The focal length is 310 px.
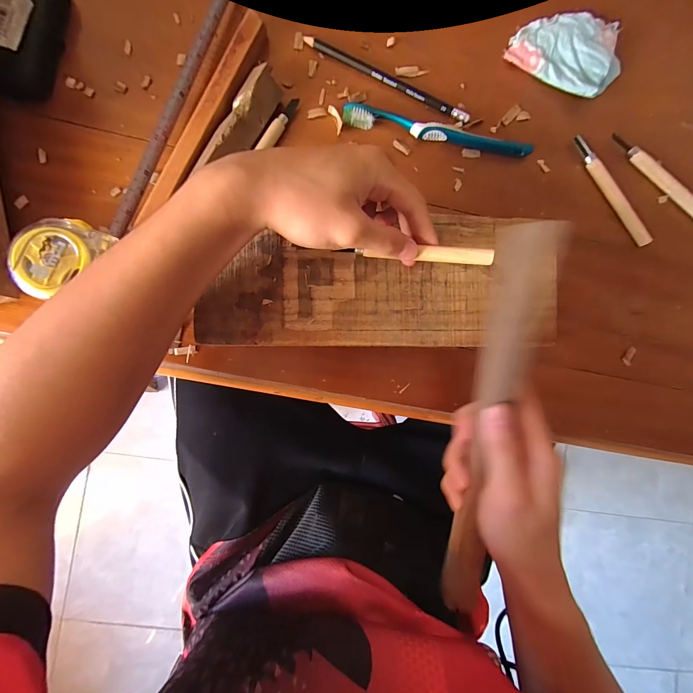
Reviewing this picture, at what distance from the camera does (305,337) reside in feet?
0.850

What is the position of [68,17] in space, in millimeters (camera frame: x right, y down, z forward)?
(-253, -299, 284)

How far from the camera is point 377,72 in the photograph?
1.001 feet

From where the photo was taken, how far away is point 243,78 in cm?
28.5

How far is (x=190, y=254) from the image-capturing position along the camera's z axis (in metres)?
0.182

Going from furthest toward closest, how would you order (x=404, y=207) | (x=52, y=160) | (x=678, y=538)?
(x=678, y=538) > (x=52, y=160) > (x=404, y=207)

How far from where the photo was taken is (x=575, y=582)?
3.370 ft

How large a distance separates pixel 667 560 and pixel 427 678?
1420mm

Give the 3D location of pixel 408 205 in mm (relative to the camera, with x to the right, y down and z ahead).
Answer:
(44, -101, 224)

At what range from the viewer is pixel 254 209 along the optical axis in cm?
18.5

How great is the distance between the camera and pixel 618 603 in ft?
3.455

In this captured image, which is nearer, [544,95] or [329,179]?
[329,179]

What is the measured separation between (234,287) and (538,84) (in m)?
0.367

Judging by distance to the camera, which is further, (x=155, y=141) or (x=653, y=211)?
(x=653, y=211)

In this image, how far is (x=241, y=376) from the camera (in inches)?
11.69

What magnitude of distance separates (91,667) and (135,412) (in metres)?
0.793

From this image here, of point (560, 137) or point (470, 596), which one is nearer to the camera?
point (470, 596)

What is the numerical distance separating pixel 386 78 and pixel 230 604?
1.755ft

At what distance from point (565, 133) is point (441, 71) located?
14.2 cm

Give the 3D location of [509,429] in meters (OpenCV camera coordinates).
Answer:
(0.120, 0.061, 0.230)

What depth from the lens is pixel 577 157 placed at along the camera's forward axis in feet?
1.049

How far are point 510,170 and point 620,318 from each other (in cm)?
18.9

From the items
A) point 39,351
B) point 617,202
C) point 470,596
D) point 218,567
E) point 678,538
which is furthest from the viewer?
point 678,538
